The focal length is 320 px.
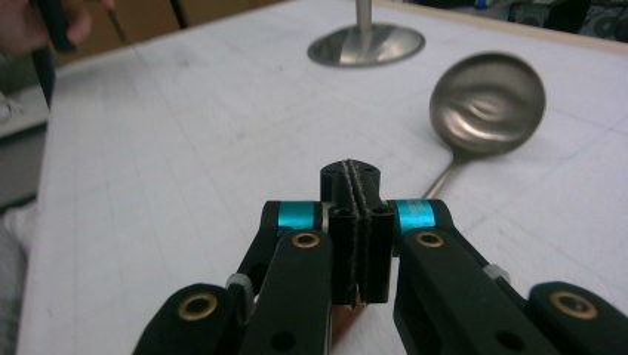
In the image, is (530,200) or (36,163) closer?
(530,200)

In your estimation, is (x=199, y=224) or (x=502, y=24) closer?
(x=199, y=224)

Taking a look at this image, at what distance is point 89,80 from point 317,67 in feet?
1.107

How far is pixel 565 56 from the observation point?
0.307 m

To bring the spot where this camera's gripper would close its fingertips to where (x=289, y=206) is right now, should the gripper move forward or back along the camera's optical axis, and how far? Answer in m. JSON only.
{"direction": "back", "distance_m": 0.028}

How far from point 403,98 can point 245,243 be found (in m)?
0.191

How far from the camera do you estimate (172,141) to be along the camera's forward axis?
29.2 cm

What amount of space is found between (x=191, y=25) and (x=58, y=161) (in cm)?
169.3

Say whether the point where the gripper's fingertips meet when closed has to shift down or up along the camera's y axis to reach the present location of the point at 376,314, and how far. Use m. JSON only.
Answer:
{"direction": "down", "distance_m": 0.056}

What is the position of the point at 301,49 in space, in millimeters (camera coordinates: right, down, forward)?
(-15, -171, 426)

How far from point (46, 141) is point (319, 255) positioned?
392 mm

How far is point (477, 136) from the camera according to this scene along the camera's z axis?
8.43 inches

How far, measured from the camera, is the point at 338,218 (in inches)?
2.91

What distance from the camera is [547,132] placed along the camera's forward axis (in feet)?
0.761

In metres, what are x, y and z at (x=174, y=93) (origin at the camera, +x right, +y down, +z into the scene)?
(-0.164, -0.100, 0.377)

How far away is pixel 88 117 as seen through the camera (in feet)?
1.184

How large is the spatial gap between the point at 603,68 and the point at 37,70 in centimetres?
69.0

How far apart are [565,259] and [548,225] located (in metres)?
0.022

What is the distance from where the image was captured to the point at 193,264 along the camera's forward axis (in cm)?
18.7

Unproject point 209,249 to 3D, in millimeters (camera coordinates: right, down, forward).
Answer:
(-62, 43, 194)

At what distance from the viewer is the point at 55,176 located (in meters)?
0.276

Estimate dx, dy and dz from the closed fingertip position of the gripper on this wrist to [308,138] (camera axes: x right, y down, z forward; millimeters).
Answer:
(-12, -41, 149)

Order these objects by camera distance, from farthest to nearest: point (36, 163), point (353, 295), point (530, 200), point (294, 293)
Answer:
1. point (36, 163)
2. point (530, 200)
3. point (353, 295)
4. point (294, 293)

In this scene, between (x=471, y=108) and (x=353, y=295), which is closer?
(x=353, y=295)

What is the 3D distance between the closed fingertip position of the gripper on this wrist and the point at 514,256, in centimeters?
11.3

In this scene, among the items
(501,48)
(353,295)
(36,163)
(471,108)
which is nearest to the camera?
(353,295)

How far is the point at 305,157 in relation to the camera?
243 millimetres
